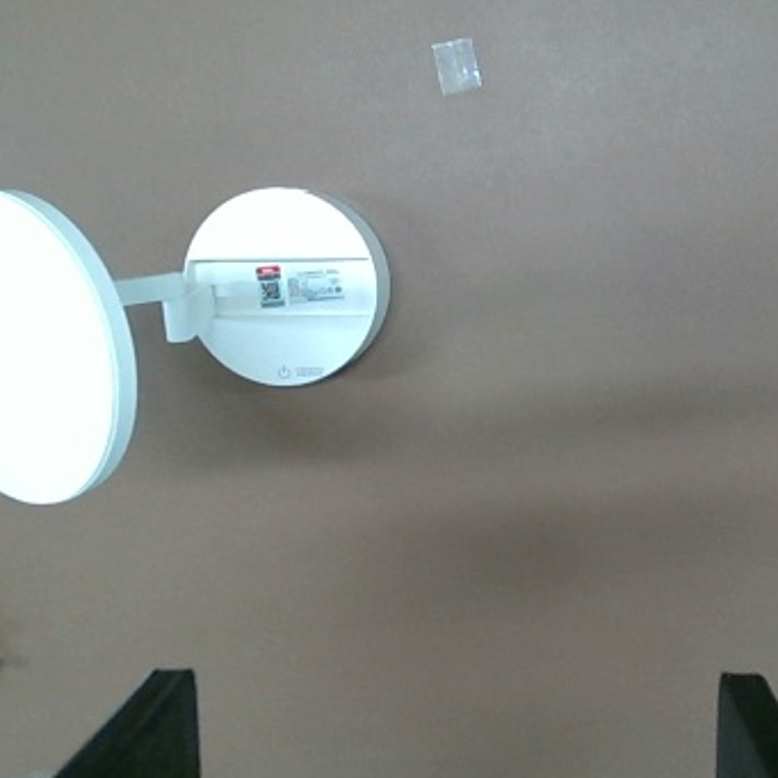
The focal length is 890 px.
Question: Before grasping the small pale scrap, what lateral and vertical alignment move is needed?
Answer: Left 0.03 m and up 0.21 m.

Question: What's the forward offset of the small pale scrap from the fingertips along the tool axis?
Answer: Around 0.38 m.

